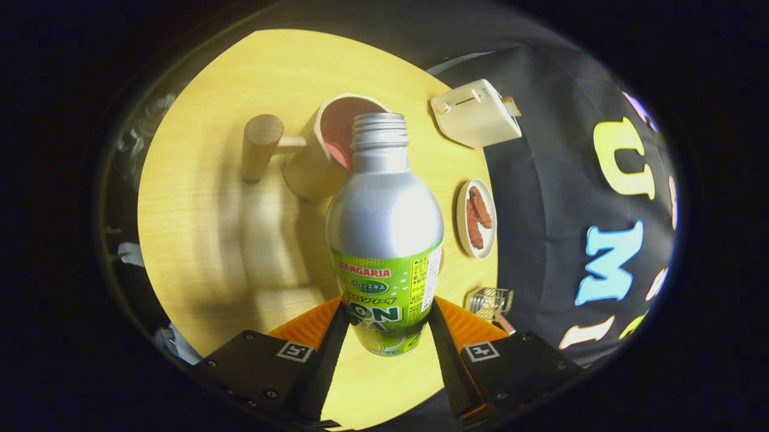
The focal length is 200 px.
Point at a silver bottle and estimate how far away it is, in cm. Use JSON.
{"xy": [384, 216], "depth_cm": 8.0}
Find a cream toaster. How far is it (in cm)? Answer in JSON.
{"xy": [474, 114], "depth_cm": 33.3}
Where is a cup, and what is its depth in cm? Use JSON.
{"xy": [327, 150], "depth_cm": 13.3}
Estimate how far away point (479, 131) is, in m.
0.378
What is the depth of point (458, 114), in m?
0.354
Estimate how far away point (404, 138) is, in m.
0.084
